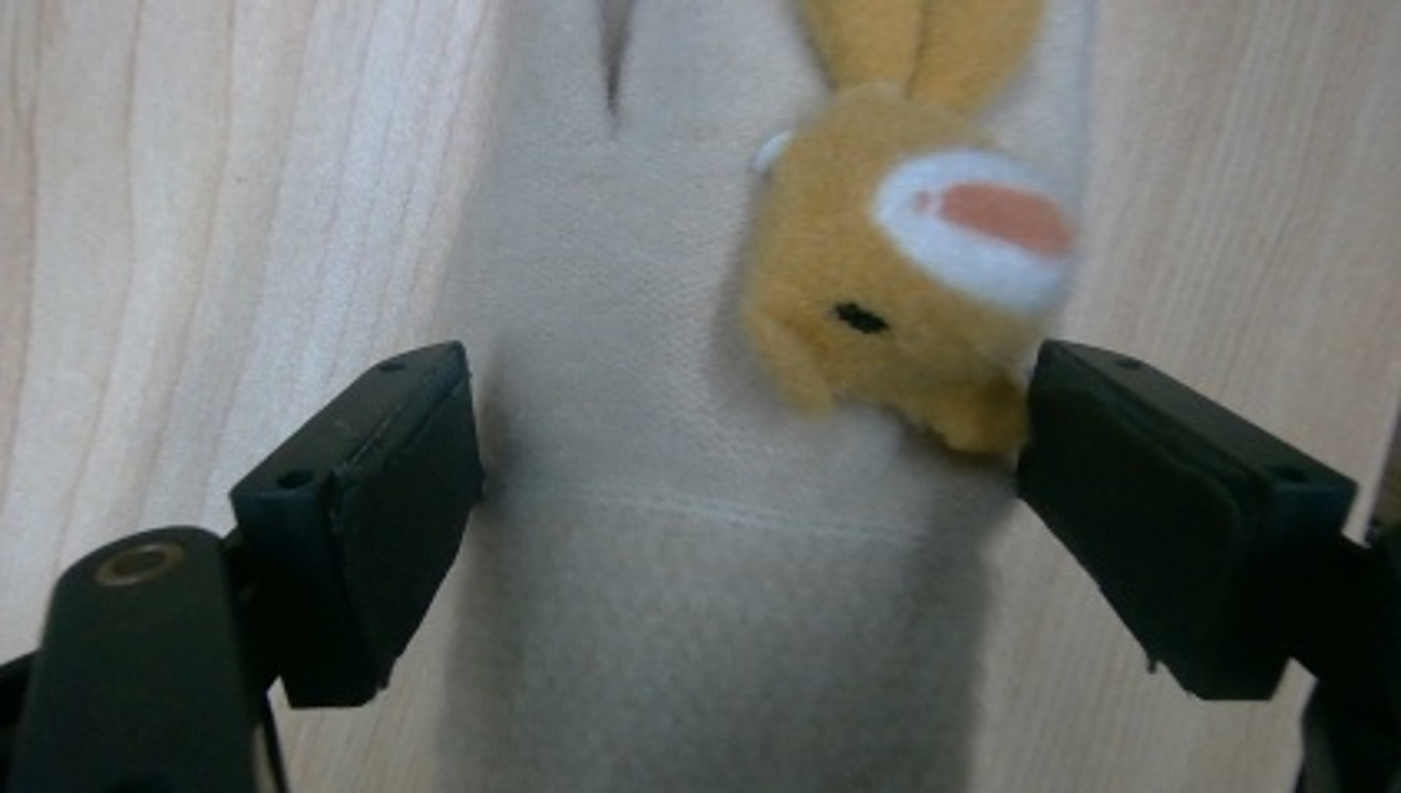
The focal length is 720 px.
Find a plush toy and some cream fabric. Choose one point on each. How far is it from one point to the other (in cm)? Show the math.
Plush toy: at (913, 239), depth: about 7.6 cm
Cream fabric: at (721, 563), depth: about 8.0 cm
Offset in the image plane: about 4.1 cm
Depth offset = 8.0 - 7.6 = 0.4 cm
Total distance = sqrt(offset in the image plane^2 + depth offset^2) = sqrt(4.1^2 + 0.4^2) = 4.1 cm
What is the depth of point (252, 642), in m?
0.062
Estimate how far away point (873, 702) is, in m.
0.082
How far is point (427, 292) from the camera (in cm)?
12.9
